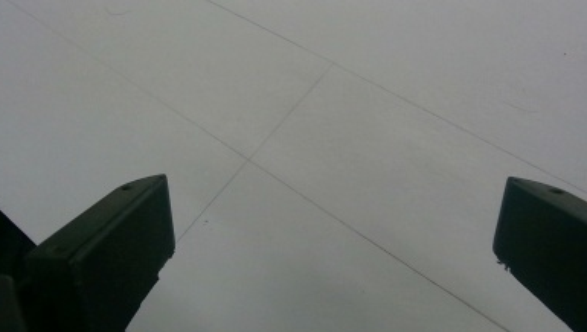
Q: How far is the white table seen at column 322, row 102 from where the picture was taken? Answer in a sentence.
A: The camera depth at the white table seen at column 322, row 102 is 22 centimeters.
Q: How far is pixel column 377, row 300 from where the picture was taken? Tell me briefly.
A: The camera depth at pixel column 377, row 300 is 17 centimeters.
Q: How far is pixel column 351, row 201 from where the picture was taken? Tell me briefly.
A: The camera depth at pixel column 351, row 201 is 19 centimeters.
